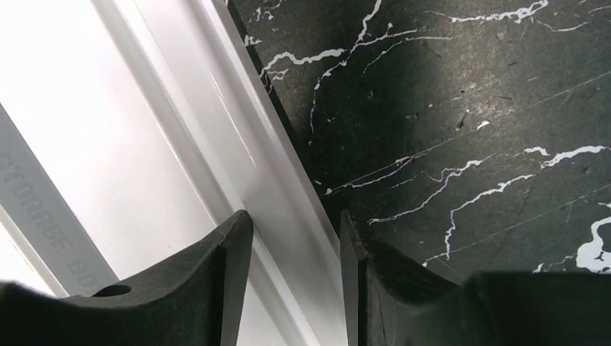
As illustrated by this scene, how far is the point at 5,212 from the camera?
171 mm

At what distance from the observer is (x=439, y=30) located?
0.402 ft

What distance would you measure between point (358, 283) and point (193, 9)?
0.105 metres

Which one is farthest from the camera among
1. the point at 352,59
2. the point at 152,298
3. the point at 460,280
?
the point at 460,280

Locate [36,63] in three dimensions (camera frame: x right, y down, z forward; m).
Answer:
(-0.101, -0.041, 0.150)

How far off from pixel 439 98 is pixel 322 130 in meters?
0.041

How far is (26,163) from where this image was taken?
0.535ft

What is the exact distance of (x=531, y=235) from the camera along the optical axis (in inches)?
5.54

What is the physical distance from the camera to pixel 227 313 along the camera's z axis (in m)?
0.103

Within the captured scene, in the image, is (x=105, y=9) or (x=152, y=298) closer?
(x=152, y=298)

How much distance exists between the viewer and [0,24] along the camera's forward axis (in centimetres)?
14.7

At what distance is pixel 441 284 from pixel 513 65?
0.081 meters

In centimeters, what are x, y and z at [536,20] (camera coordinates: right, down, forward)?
(6.9, -4.6, 11.6)

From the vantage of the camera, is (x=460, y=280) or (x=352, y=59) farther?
(x=460, y=280)

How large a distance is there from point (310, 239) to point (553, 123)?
0.097 metres

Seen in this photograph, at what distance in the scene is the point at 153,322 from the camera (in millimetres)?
57

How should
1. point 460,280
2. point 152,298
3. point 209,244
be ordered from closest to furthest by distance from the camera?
point 152,298 → point 209,244 → point 460,280

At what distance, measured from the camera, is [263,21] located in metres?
0.133

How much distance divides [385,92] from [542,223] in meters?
0.073

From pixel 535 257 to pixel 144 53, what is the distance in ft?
0.531

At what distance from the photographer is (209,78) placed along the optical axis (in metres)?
0.144

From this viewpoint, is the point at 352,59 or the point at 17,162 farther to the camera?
the point at 17,162

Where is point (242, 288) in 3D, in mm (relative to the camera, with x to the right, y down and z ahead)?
(-20, 37, 127)
